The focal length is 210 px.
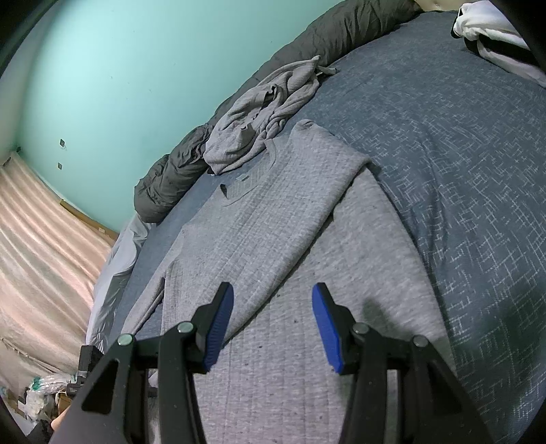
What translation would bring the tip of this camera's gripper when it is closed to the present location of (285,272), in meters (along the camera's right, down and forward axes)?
(0.012, 0.003, 0.088)

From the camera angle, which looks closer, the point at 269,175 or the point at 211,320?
the point at 211,320

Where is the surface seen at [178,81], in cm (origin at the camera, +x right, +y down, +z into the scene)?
(-52.3, -85.1, 84.2)

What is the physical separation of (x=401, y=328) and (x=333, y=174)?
169 mm

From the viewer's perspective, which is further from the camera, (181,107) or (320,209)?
(181,107)

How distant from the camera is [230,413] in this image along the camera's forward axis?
0.510ft

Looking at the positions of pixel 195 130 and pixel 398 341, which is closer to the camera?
pixel 398 341

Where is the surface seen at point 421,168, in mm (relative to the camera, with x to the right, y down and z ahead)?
(150, -67, 165)

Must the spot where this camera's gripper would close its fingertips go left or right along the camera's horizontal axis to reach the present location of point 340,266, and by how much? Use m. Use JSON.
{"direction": "right", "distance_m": 0.057}

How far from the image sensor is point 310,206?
0.765 ft

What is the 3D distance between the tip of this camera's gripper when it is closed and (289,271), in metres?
0.09

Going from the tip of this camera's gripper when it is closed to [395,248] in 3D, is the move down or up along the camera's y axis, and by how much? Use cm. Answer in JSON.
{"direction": "up", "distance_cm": 2.7}

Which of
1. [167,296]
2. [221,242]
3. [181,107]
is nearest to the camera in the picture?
[221,242]

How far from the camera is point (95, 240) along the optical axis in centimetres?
141.3

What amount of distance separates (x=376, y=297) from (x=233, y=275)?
0.625 feet

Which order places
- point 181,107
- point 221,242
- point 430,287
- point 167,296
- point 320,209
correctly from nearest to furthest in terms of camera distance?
point 430,287 < point 320,209 < point 221,242 < point 167,296 < point 181,107

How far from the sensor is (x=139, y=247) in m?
1.12

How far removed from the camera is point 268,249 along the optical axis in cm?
25.0

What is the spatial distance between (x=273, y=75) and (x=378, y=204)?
26.79 inches

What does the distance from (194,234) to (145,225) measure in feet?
3.45

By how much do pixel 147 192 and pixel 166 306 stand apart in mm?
839

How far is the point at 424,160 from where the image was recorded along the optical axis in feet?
0.54

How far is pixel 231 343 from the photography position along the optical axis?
8.57 inches

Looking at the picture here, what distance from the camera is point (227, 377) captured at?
0.625ft

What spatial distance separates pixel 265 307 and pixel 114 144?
1557 mm

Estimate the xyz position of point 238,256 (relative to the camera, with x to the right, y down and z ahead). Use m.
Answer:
(-0.048, 0.029, 0.287)

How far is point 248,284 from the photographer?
243 mm
